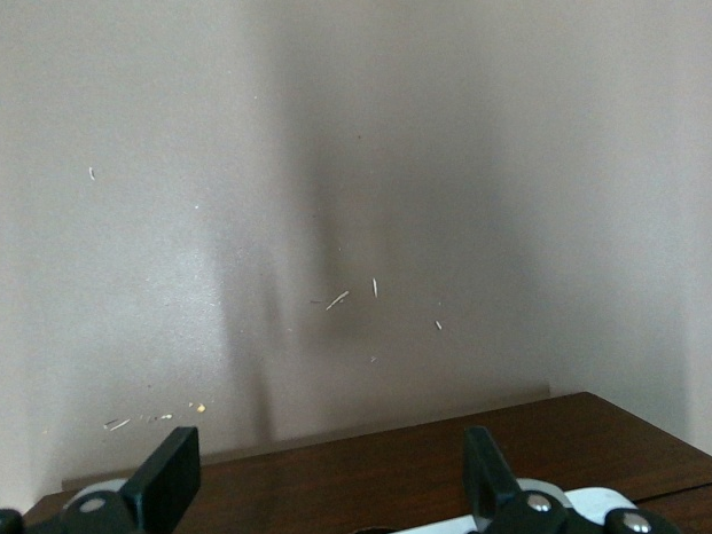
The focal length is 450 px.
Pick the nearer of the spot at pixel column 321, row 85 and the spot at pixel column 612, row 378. spot at pixel column 321, row 85
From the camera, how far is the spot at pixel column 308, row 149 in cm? 25.6
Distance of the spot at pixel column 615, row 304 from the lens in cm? 29.8
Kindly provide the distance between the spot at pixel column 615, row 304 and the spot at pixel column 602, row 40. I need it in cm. 17.1
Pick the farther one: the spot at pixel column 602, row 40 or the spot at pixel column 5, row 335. spot at pixel column 602, row 40
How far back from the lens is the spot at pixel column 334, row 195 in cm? 26.1
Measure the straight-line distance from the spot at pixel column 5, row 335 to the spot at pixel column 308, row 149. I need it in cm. 19.2
